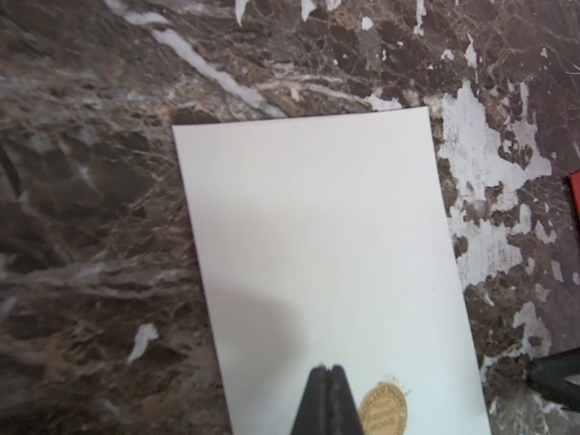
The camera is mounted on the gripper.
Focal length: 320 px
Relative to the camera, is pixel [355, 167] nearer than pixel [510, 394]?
yes

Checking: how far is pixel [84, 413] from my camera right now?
about 9.6cm

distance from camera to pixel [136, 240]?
about 10.2cm

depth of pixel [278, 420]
about 11.2cm

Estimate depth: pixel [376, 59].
about 13.6cm

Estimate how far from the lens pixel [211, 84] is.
about 11.1cm

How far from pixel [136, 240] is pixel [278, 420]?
about 7.2cm

